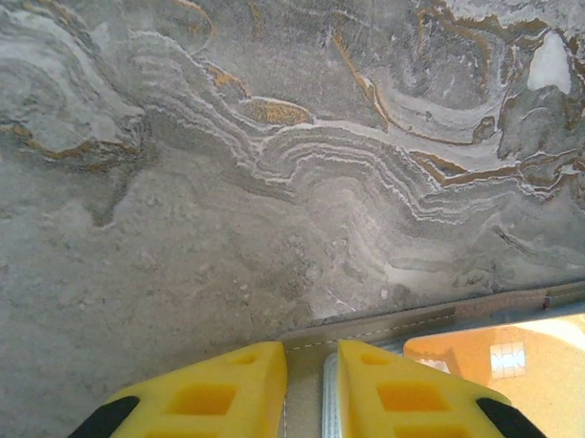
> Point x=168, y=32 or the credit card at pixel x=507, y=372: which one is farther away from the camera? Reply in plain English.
I think the credit card at pixel x=507, y=372.
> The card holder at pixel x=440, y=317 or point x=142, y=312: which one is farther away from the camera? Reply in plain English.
I think the card holder at pixel x=440, y=317.
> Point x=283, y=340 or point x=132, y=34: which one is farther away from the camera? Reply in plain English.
I think point x=283, y=340.
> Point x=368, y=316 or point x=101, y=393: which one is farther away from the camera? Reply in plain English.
I think point x=368, y=316.
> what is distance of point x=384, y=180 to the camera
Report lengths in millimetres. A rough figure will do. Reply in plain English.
Close to 98 millimetres.
